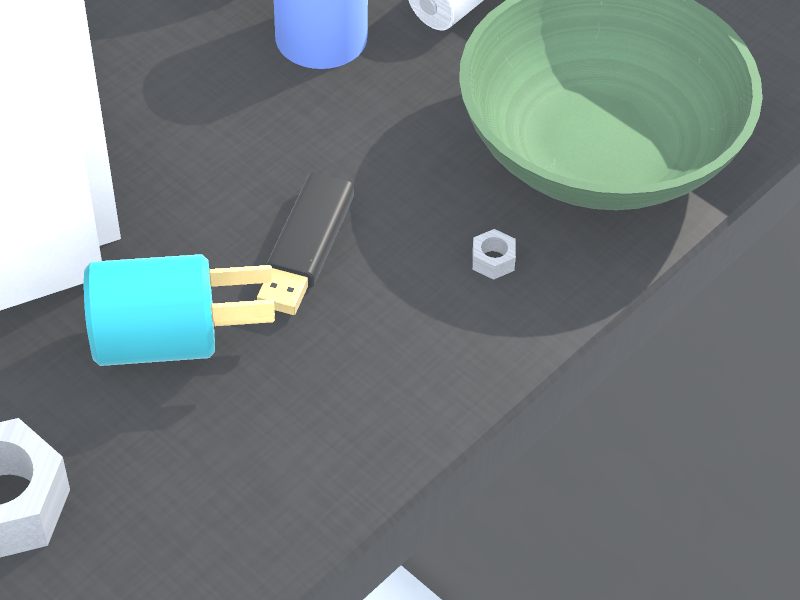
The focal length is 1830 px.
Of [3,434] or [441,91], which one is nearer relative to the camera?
[3,434]

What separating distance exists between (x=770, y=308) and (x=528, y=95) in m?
0.424

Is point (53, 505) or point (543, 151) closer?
point (53, 505)

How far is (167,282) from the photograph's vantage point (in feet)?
1.695

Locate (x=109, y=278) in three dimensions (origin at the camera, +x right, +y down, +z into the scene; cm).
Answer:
(-8.2, -0.6, 51.7)

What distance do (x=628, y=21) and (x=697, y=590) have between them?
2.270 ft

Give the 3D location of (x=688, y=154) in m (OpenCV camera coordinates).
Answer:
(0.092, -0.047, 0.586)

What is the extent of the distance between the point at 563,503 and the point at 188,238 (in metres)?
0.758

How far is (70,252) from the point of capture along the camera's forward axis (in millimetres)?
540

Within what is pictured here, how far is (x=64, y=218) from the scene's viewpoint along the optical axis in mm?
528

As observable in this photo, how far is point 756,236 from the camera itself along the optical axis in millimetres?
607

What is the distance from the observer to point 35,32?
47.1 cm

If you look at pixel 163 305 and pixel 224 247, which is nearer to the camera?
pixel 163 305

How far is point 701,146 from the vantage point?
584mm

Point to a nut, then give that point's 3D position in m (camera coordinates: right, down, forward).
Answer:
(497, 245), at (0.030, -0.017, 0.566)

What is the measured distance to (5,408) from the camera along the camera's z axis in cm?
52.8

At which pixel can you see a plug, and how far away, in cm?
(164, 307), 51.6 cm

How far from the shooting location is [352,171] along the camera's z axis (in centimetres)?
58.7

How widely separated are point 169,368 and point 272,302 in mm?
40
